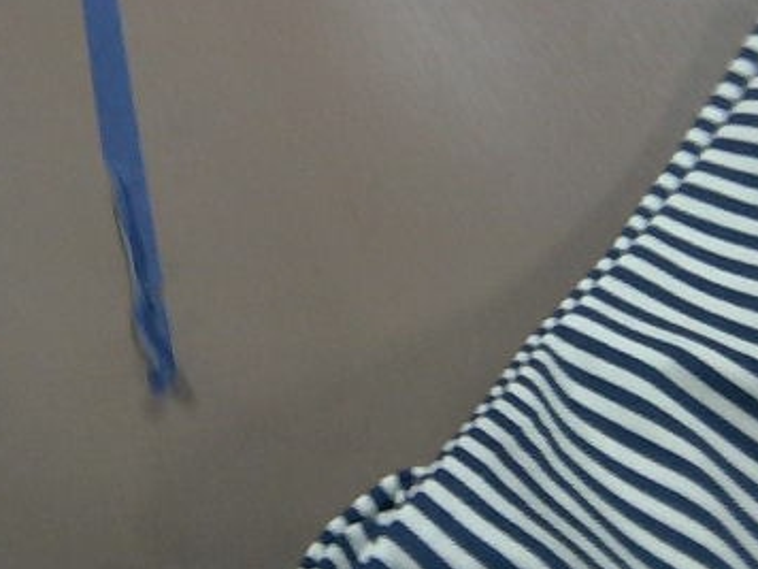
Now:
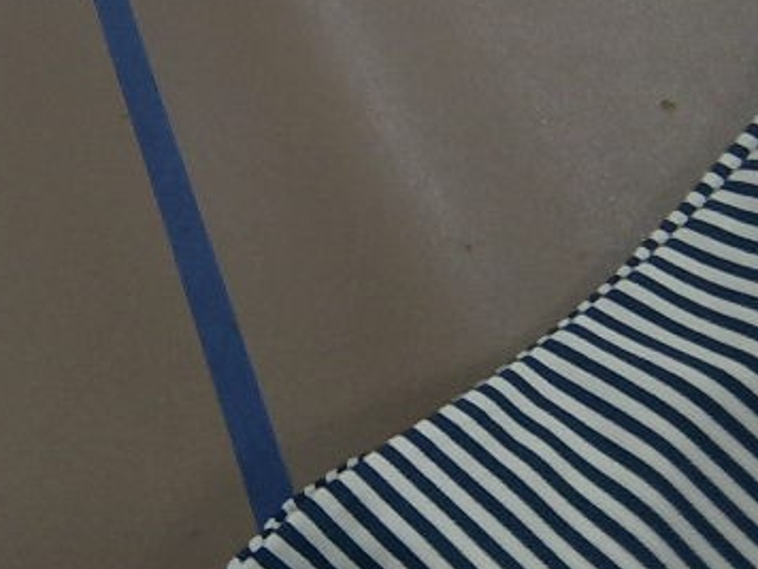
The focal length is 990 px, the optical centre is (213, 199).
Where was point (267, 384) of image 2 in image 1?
out of view
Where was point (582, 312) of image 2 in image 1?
moved
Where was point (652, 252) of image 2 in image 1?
moved
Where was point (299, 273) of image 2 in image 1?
out of view
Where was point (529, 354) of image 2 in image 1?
moved
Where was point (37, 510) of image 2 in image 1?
out of view
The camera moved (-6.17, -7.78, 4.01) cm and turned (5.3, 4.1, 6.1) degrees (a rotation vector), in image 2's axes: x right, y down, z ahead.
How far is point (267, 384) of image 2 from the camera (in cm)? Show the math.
In image 1: out of view, so can't triangulate
Depth ≈ 23.1 cm
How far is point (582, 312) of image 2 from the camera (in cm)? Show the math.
In image 1: it moved, so can't triangulate
Depth ≈ 21.7 cm
